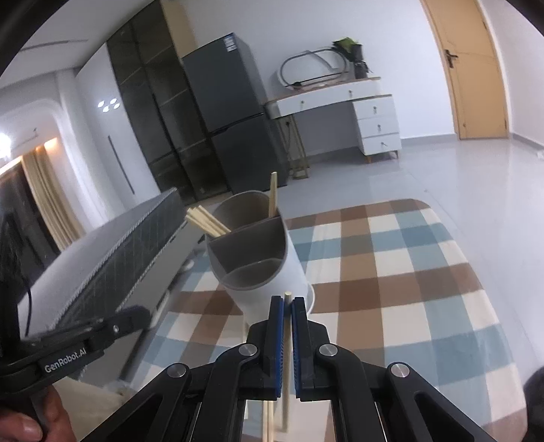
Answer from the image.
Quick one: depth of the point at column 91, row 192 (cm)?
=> roughly 215.0 centimeters
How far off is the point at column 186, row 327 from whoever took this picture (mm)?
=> roughly 379 millimeters
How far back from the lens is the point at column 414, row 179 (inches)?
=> roughly 52.4 inches
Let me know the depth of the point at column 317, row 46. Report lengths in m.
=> roughly 1.707 meters
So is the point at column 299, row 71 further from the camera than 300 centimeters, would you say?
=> no
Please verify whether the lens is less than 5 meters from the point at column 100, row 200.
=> yes
